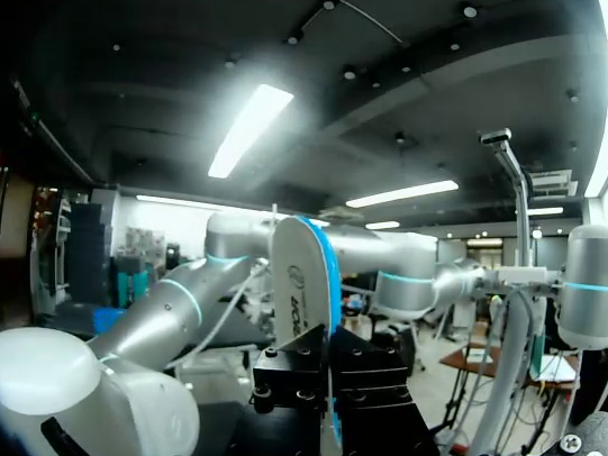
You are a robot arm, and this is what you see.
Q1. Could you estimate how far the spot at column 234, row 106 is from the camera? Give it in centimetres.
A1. 262.6

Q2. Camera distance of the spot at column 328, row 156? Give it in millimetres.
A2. 3705

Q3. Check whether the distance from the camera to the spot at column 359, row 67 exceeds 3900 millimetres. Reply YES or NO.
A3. NO.

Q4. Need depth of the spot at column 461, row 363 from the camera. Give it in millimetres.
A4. 877

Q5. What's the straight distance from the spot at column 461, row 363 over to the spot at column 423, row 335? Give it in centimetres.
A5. 301.1

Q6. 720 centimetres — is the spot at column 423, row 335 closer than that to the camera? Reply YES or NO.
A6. YES.

